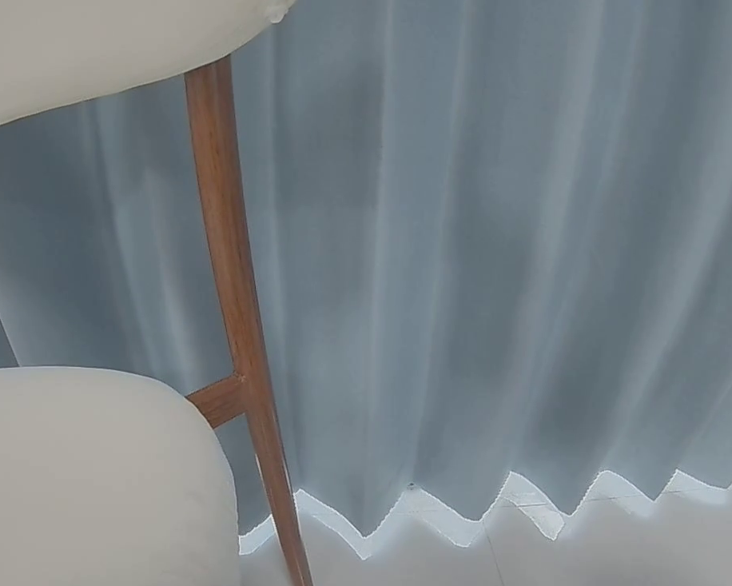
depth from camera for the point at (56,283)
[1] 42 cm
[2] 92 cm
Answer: [1]
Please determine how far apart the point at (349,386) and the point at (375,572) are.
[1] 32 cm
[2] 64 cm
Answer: [1]
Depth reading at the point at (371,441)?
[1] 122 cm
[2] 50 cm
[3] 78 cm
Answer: [2]
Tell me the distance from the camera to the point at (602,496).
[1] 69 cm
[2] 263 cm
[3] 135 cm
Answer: [1]
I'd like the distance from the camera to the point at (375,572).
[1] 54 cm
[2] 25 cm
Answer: [1]
